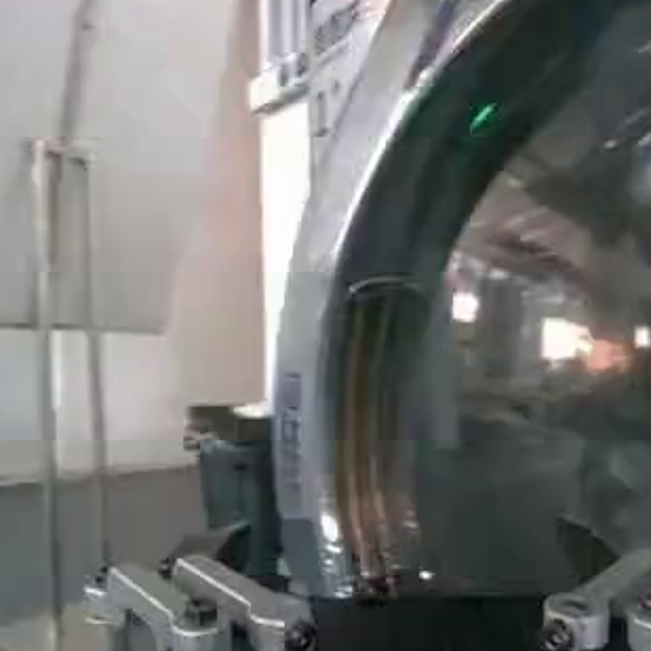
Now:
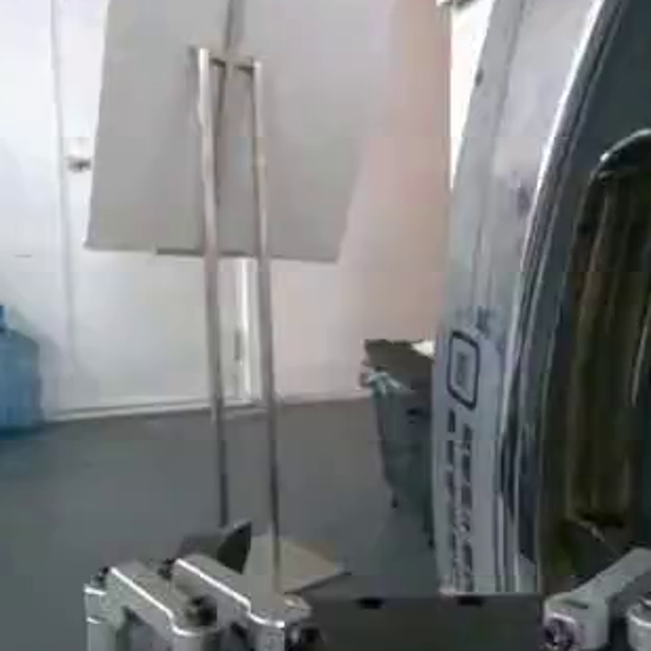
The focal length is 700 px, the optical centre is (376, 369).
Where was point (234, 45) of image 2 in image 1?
[69, 140]
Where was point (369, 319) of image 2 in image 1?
[195, 385]
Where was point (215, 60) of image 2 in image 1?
[50, 152]
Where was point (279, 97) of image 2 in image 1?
[109, 186]
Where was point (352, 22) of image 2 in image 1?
[177, 125]
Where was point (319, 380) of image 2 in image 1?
[137, 450]
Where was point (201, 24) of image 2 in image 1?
[37, 120]
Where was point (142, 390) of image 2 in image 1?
out of view
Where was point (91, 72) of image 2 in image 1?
out of view
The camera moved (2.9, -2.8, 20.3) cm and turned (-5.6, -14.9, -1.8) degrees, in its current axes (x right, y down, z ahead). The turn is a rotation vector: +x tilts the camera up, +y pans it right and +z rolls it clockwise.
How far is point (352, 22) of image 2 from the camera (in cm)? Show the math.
In image 1: (177, 125)
Lens distortion: small
Corrected for the turn = (177, 125) rotated by (5.6, 14.9, 1.8) degrees = (369, 53)
Parallax in y = 53 - 22 = 31 px
Pixels from centre = 53 - 369 = -316 px
Depth = (focal length · move down - pixels from centre · move ahead) / parallax = (700 · (-2.8) - (-316) · 20.3) / 31 = (-1960 - (-6414.8)) / 31 = 4454.8 / 31 = 143.7 cm
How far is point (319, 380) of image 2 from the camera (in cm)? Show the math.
In image 1: (137, 450)
Lens distortion: small
Corrected for the turn = (137, 450) rotated by (5.6, 14.9, 1.8) degrees = (327, 374)
Parallax in x = 327 - 319 = 8 px, too small to triangulate
Depth ≈ 384.2 cm
